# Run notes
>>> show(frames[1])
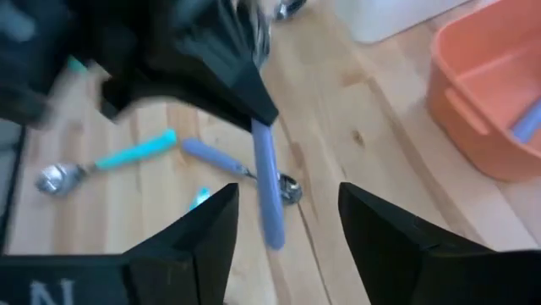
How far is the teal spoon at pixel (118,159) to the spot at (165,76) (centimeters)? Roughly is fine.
about 24 cm
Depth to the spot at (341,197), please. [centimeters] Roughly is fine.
about 10 cm
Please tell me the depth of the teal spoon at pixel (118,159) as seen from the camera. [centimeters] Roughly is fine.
about 34 cm
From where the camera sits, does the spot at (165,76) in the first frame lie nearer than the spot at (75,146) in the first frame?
yes
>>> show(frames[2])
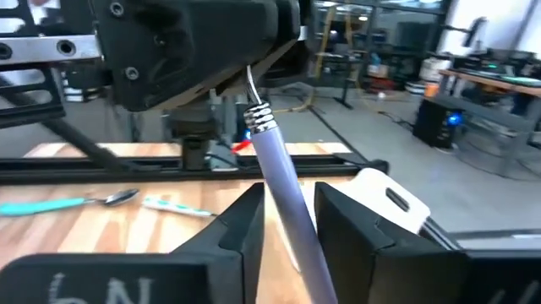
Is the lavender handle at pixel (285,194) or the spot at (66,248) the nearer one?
the lavender handle at pixel (285,194)
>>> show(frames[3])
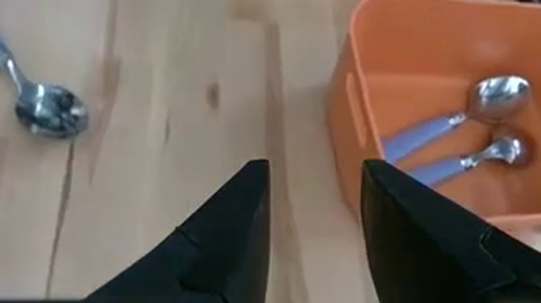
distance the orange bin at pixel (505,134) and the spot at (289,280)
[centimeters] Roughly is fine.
about 20 cm
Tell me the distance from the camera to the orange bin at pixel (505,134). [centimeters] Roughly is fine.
about 39 cm
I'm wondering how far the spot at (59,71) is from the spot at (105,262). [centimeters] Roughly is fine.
about 12 cm
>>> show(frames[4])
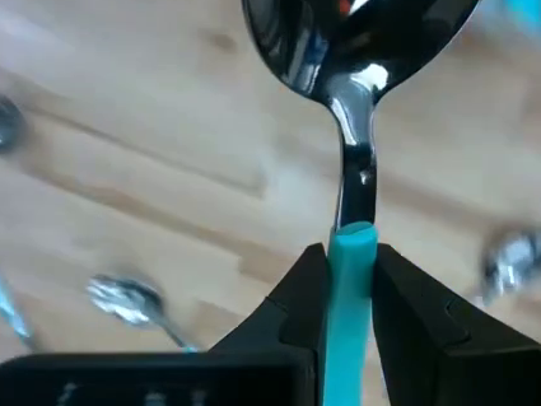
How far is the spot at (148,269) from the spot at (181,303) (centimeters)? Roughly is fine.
about 3 cm
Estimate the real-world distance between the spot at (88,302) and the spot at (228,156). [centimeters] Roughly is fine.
about 16 cm
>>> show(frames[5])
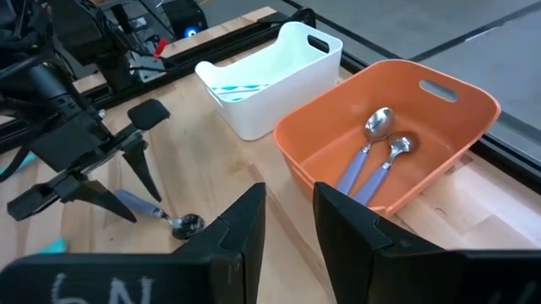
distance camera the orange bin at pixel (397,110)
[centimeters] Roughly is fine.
about 37 cm
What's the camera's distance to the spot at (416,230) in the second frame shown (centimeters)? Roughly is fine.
about 37 cm
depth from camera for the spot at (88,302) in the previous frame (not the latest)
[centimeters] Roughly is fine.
about 32 cm
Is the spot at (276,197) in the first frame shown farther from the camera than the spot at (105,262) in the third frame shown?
no
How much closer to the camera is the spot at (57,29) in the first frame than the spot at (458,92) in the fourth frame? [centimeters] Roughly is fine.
12 cm
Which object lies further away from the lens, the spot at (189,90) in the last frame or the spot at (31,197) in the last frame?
the spot at (189,90) in the last frame
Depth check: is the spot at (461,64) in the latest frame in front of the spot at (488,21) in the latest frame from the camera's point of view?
yes
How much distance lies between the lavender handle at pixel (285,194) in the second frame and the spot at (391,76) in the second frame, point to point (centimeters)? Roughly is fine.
about 544 cm
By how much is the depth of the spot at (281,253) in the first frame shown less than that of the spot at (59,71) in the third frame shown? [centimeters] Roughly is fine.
7 cm
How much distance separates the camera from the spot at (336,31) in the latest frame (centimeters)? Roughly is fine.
about 230 cm
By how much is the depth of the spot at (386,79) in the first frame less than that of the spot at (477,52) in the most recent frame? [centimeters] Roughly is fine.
146 cm
